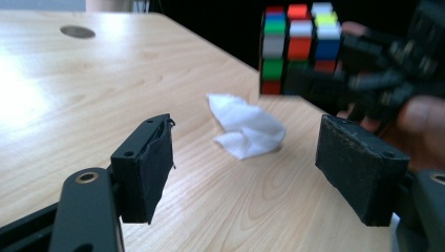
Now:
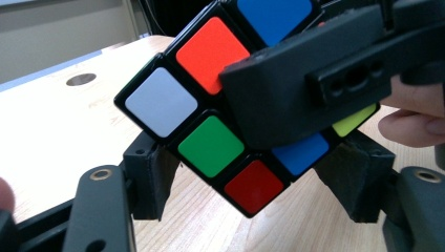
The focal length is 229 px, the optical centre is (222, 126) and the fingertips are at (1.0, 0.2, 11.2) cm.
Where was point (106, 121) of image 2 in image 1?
[102, 90]
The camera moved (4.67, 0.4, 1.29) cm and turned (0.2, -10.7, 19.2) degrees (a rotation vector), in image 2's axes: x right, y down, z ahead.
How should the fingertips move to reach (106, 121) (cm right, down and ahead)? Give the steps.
Match in image 1: (102, 90)
Lens distortion: small
Corrected for the turn = (102, 90) rotated by (-0.2, 10.7, -19.2) degrees = (147, 125)
Parallax in x = 147 − 106 = 41 px
Pixels from centre = 147 − 222 = -75 px
Depth = (focal length × move right − pixels from centre × move ahead) ÷ parallax = (229 × 4.67 − (-75) × 1.29) ÷ 41 = (1069.43 − (-96.75)) ÷ 41 = 1166.18 ÷ 41 = 28.4 cm
Right of the camera = (x − centre x) × depth ÷ focal length = (106 − 222) × 28.4 ÷ 229 = -14.4 cm
Down from the camera = (y − centre y) × depth ÷ focal length = (121 − 126) × 28.4 ÷ 229 = -0.6 cm
From the fingertips = (right, down, depth) − fingertips = (-14.4, -0.6, 28.4) − (1.0, 0.2, 11.2) = (-15.4, -0.8, 17.2) cm
Is that point where the fingertips would close? no
